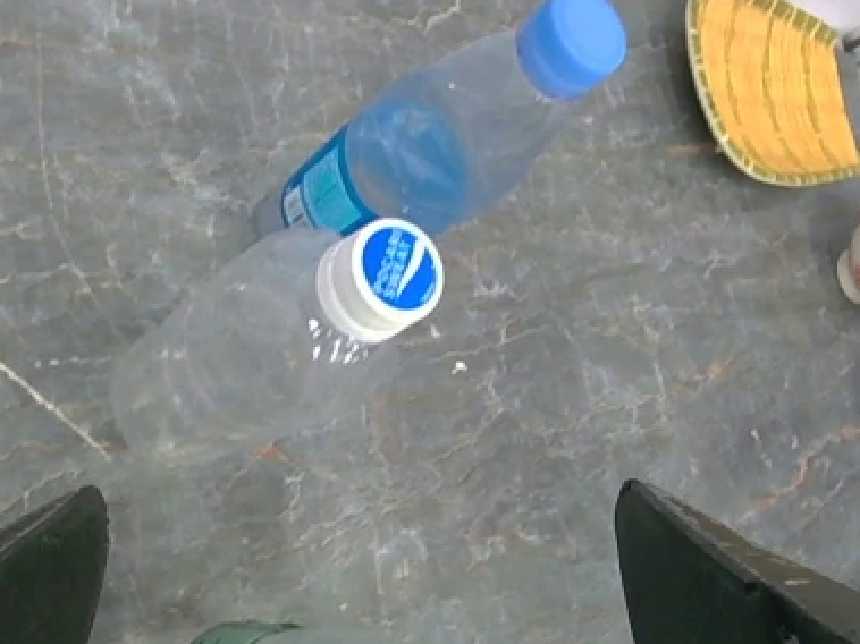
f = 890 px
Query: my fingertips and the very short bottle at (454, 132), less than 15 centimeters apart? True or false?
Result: false
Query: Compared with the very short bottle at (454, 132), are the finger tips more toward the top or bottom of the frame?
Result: bottom
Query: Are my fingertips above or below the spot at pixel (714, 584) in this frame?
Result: above
